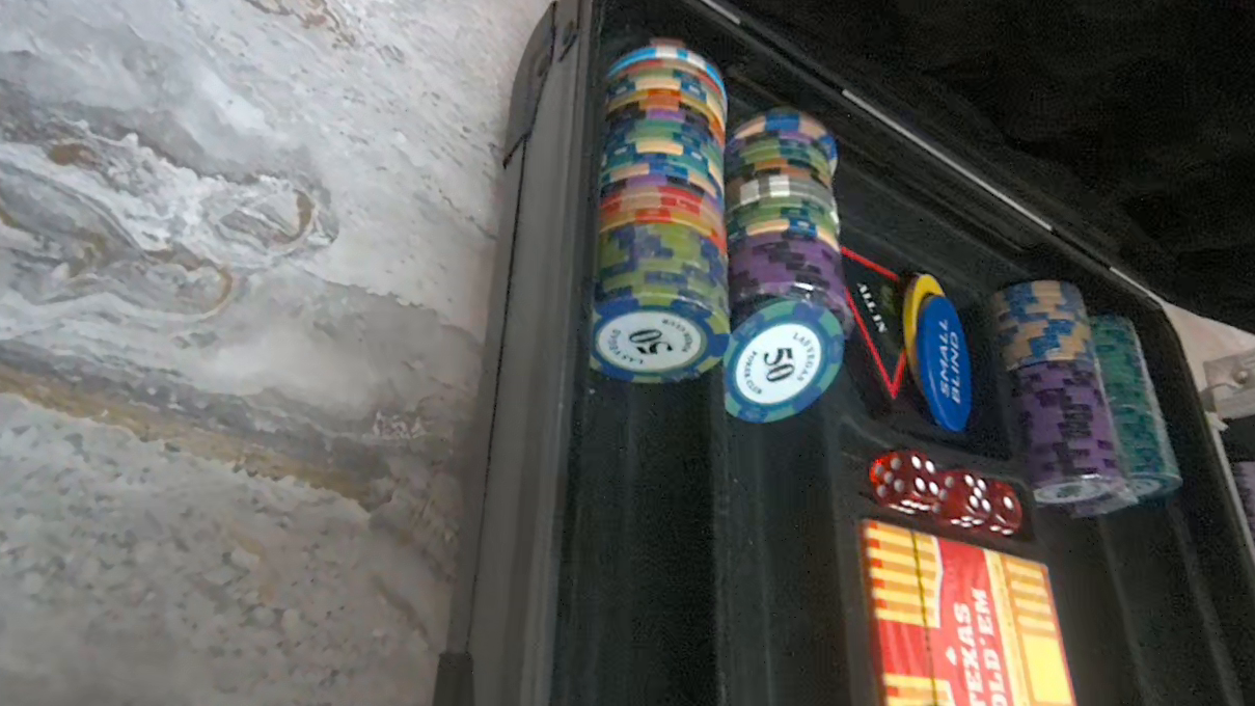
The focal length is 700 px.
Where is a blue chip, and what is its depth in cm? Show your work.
Pixel: (939, 331)
Edges: (943, 296), (943, 427)
Size in the image = 427 - 296 = 131 px
Actual size ≈ 4.5 cm
Depth = focal length · actual size / size in the image = 700 · 4.5 / 131 = 24.0 cm
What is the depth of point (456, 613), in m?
0.141
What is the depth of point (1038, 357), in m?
0.252
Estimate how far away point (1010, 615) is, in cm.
21.5
